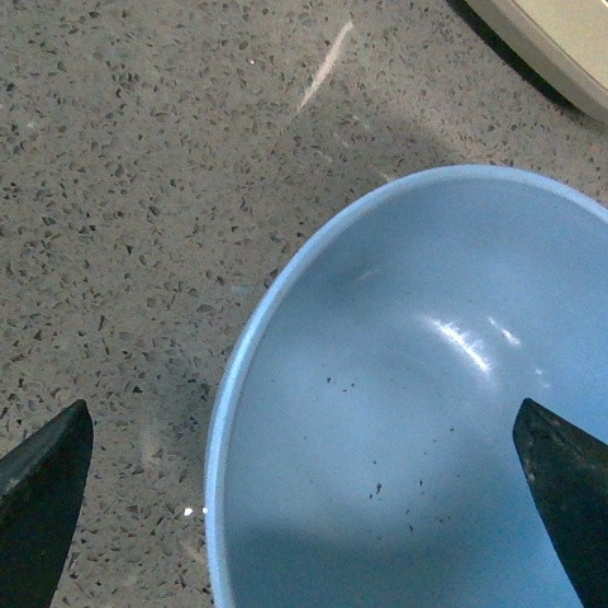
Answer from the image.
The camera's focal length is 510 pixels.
Which way should you move, and how far in each direction, so you point directly at the blue bowl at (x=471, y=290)?
[A] right: 6 cm, up: 0 cm [B] left: 6 cm, up: 0 cm
[A]
Question for the scene: gripper goes 3 cm ahead in its facing direction — is the blue bowl still beyond it?
[A] Yes [B] No
[A]
